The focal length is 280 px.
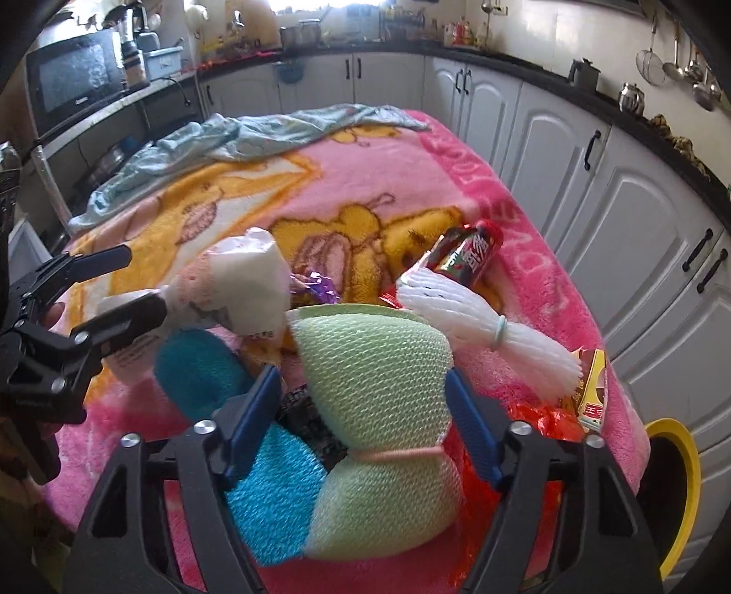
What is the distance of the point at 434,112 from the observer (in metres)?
1.29

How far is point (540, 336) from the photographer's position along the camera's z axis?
14.9 cm

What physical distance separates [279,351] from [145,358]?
99mm

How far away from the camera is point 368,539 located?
0.09 meters

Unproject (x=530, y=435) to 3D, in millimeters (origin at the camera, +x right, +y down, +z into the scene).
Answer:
(51, 41, 67)

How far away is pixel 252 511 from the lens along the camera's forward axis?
0.10m

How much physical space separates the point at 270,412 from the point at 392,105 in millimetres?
1743

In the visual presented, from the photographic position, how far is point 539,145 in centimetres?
68.6

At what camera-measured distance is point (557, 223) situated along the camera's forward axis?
2.377ft

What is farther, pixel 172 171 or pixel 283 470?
pixel 172 171

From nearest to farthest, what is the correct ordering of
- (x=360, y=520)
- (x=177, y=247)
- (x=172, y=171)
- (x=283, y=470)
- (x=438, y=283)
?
(x=360, y=520) → (x=283, y=470) → (x=438, y=283) → (x=177, y=247) → (x=172, y=171)

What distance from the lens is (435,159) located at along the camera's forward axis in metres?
0.38

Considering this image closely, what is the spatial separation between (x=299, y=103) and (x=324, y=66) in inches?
10.08

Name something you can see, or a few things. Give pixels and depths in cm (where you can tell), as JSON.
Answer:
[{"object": "red snack packet", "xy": [466, 251], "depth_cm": 21.6}, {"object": "light green foam net", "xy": [375, 411]}, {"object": "small carton", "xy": [594, 389], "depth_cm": 13.4}, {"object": "white foam net", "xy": [480, 320]}, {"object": "yellow-rimmed bin", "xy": [681, 480]}, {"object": "light blue cloth", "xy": [229, 137], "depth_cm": 42.3}]

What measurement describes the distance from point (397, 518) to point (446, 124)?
5.201 ft

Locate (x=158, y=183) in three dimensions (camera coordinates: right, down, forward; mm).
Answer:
(-369, -212, 373)

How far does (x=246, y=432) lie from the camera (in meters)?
0.08

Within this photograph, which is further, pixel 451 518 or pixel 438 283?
pixel 438 283
